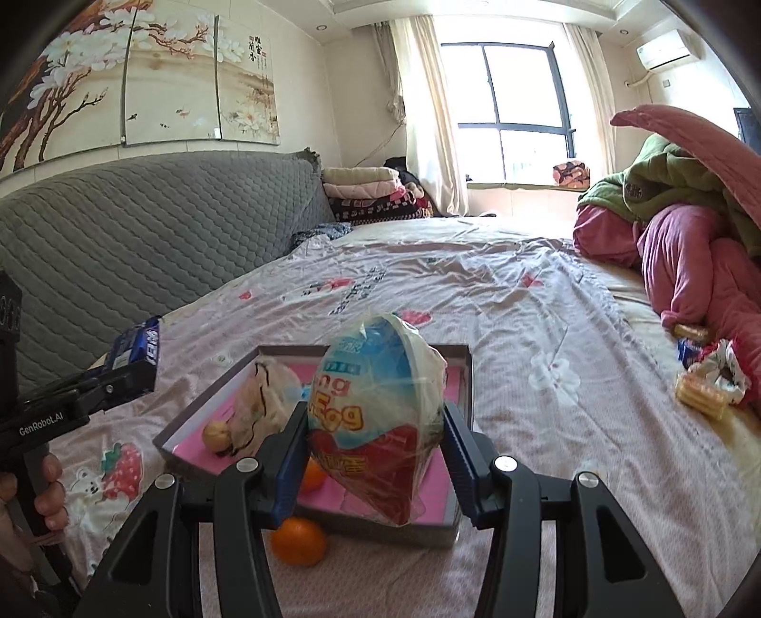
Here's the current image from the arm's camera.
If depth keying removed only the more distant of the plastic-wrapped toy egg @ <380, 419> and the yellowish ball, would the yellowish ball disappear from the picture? Yes.
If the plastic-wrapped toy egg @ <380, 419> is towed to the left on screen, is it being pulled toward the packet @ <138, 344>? Yes.
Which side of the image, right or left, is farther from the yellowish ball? Right.
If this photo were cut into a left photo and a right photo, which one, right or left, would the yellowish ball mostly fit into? Left.
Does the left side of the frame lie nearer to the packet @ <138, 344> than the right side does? Yes.
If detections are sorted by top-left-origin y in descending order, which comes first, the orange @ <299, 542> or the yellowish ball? The orange.
